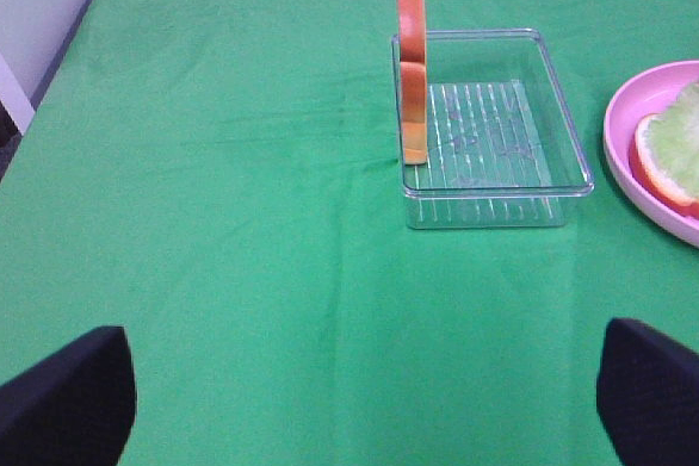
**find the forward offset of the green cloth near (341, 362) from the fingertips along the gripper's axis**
22.0 cm

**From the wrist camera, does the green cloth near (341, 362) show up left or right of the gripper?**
left

